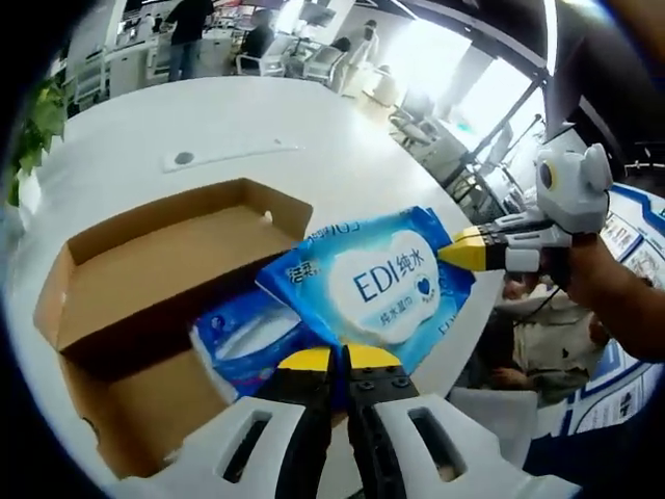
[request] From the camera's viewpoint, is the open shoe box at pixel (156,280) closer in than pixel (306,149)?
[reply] yes
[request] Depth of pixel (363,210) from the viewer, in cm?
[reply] approximately 42.3 centimetres
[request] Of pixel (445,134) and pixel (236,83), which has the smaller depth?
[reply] pixel (236,83)
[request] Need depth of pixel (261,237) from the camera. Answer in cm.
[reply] approximately 21.7 centimetres
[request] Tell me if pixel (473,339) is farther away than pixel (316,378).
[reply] yes
